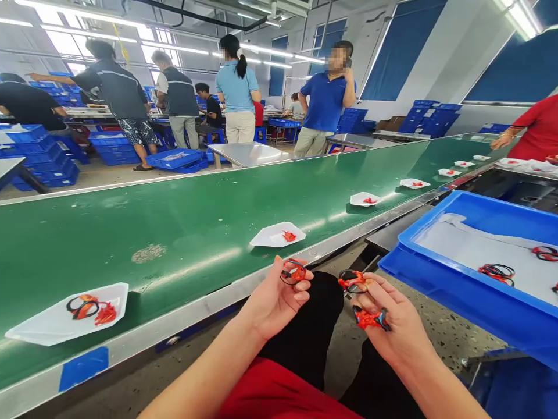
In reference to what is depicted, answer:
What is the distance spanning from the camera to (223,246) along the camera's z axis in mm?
416

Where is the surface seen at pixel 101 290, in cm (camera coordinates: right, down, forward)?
(-29.9, 18.1, 28.5)

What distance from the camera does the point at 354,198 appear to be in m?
0.645

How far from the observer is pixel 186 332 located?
273 mm

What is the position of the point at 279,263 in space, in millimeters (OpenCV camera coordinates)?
(0, 105, 267)

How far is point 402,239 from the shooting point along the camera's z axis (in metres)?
0.335

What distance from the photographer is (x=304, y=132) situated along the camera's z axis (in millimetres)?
2044

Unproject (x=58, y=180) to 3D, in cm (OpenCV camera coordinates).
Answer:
(-276.0, -48.1, 210.8)

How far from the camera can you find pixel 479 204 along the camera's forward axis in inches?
21.95

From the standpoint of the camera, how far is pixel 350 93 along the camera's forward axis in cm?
165.2

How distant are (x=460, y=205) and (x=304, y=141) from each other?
6.110 feet

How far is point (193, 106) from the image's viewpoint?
8.736ft

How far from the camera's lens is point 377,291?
0.828 ft

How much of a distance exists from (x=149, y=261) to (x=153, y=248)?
1.65 inches
